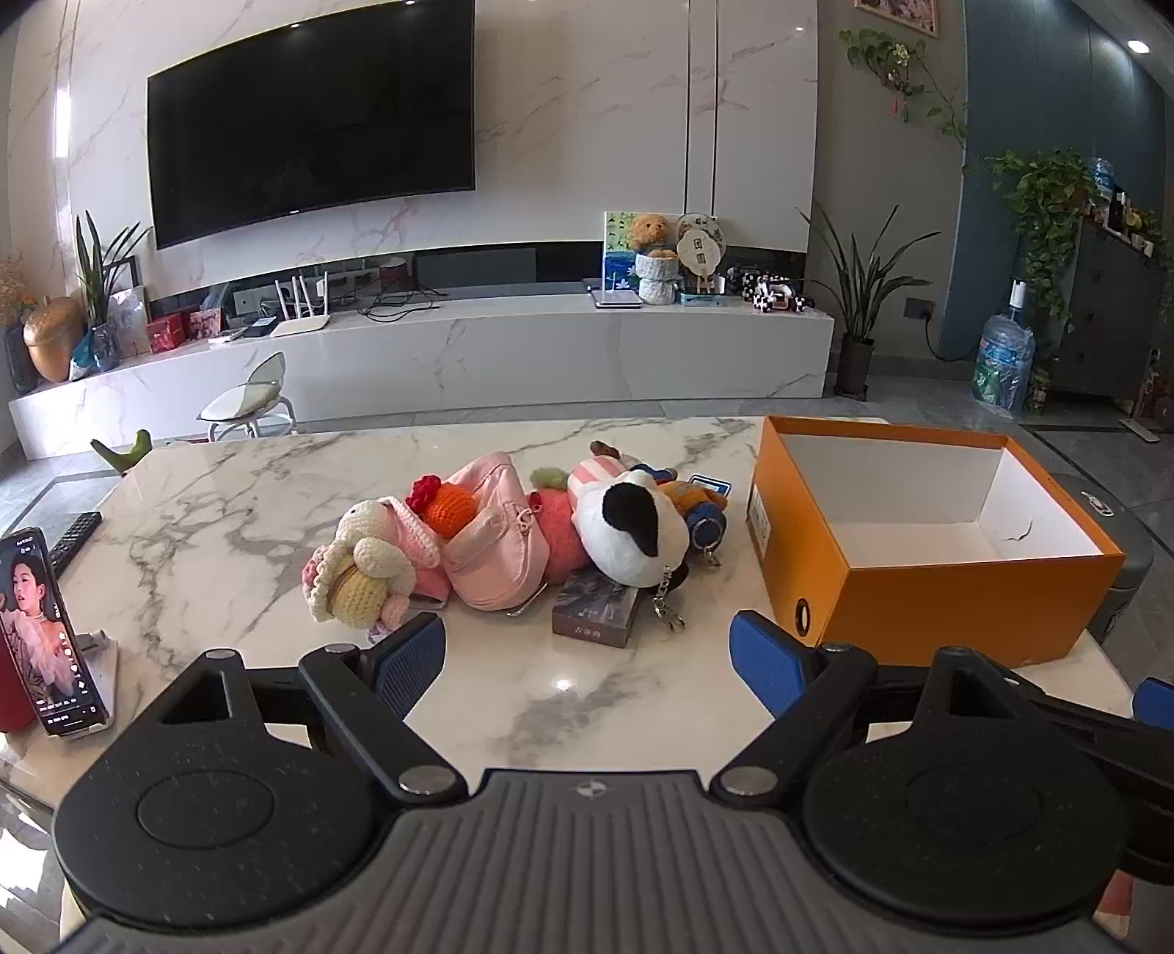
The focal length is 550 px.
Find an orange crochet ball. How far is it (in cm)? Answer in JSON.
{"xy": [452, 507], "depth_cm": 40.4}
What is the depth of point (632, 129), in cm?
151.2
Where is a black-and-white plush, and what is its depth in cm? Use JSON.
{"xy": [635, 533], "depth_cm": 36.2}
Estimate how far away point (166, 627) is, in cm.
37.4
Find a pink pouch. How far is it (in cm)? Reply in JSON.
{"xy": [496, 540], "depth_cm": 41.0}
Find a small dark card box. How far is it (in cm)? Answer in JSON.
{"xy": [599, 606], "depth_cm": 39.5}
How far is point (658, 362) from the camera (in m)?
1.70
